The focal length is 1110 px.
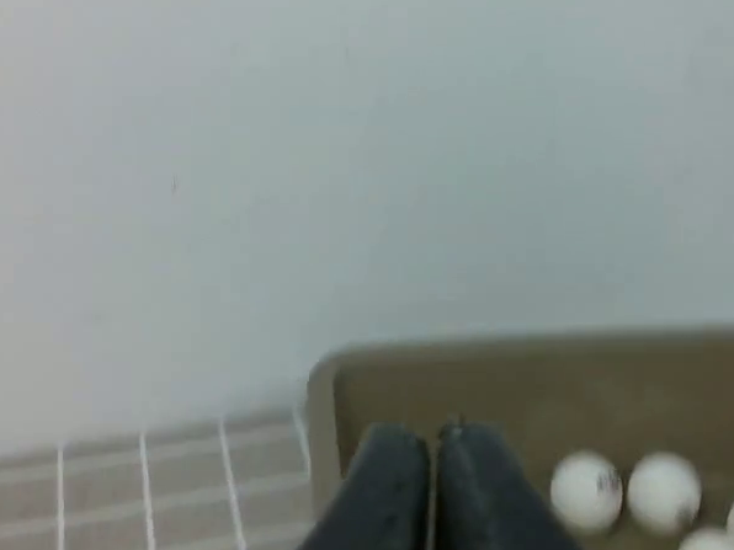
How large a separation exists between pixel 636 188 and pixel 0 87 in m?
0.39

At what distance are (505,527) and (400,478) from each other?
0.01 meters

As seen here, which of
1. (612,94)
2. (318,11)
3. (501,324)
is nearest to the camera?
(318,11)

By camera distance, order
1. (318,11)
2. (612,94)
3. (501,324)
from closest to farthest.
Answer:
1. (318,11)
2. (612,94)
3. (501,324)

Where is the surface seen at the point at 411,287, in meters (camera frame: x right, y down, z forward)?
(0.028, 0.008, 0.696)

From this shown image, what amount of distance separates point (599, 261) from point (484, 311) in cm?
8.4

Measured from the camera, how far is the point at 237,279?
0.65m

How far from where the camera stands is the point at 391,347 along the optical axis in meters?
0.62

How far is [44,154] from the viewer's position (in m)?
0.56

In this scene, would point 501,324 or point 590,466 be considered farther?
point 501,324

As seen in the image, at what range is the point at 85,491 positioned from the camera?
65.1 cm

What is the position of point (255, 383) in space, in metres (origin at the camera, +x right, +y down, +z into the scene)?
(-0.069, 0.068, 0.702)

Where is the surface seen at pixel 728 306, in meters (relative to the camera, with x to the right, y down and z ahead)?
(0.263, 0.023, 0.802)

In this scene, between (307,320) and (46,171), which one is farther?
(307,320)

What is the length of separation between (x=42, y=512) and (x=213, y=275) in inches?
6.37

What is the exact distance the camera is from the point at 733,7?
0.63 metres

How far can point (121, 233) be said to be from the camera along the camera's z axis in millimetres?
607

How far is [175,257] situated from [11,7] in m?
0.17

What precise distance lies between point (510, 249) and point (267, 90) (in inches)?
8.06

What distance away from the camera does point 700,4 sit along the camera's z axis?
624 millimetres

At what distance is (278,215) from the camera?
0.63m

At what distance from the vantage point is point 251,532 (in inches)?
24.77
